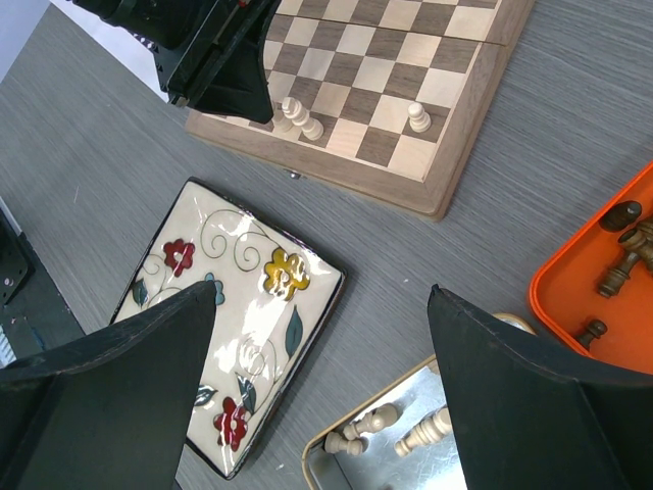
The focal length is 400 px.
Query: The flowered plate near [245, 306] closer than the point at [53, 270]? Answer yes or no.
Result: Yes
Query: I'd like to know the distance between the point at [444, 28] and the flowered plate near [245, 306]. In centimeters, please. Leave out the unit.
Result: 29.6
Query: How far into the scene is the point at [371, 60], counting from the camera in centimeters? Leave out the unit.
Result: 34.9
Query: Do you think the point at [185, 87] or the point at [530, 338] is closer to the camera?
Result: point at [530, 338]
Query: The point at [32, 369] nearer to the lens than the point at [444, 28]? Answer yes or no.
Result: Yes
Query: Compute the depth of the point at [69, 326] in camera coordinates. In centimeters, please. Leave out the unit.
Result: 47.7
